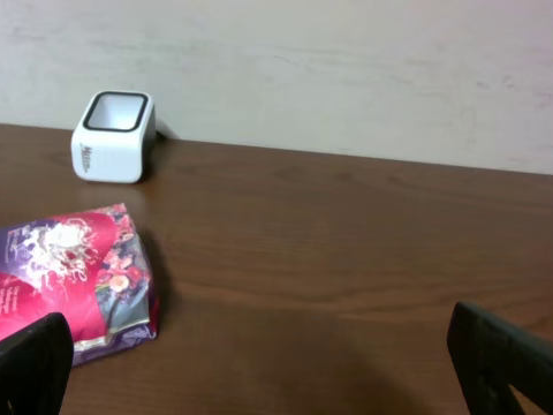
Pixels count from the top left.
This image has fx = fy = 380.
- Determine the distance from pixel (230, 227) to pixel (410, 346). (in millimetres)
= 213
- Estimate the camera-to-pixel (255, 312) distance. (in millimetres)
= 316
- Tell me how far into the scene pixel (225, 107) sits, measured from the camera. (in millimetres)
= 585
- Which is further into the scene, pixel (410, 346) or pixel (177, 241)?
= pixel (177, 241)
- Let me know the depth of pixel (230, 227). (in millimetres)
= 417
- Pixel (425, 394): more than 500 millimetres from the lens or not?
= No.
